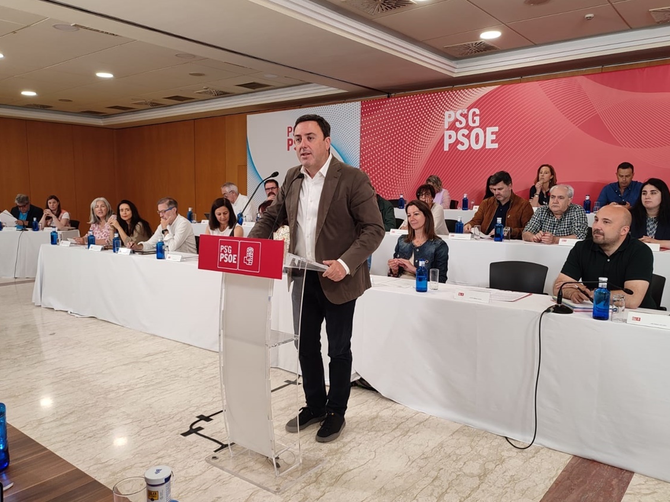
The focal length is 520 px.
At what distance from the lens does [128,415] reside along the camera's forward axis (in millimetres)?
2833

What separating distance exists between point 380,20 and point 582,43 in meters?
2.45

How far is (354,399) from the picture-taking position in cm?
300

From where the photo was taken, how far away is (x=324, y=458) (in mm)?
2334

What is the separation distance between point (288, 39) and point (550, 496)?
478cm

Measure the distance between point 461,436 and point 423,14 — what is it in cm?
406

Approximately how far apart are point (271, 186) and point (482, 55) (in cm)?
323

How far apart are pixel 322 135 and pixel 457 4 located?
3.22 meters

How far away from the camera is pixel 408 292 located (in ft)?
9.50

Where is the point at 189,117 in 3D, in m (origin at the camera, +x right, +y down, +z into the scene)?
(-3.15, -2.90, 11.34)

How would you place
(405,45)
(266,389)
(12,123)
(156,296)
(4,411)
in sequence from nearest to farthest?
1. (4,411)
2. (266,389)
3. (156,296)
4. (405,45)
5. (12,123)

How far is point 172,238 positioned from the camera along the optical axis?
481cm

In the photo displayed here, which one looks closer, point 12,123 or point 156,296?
point 156,296

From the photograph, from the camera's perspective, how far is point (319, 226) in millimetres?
2299

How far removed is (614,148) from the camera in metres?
6.00

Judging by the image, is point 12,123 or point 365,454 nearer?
point 365,454

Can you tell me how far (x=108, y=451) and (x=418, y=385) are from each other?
5.13 ft

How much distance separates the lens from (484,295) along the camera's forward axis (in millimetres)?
2671

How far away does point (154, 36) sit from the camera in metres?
5.29

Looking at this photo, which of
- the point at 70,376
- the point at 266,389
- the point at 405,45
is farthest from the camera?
the point at 405,45

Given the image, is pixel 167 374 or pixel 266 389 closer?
pixel 266 389

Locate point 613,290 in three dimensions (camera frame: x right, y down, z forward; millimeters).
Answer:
(1373, 194, 2560)

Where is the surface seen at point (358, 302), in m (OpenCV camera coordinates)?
(0.13, 0.30, 3.04)
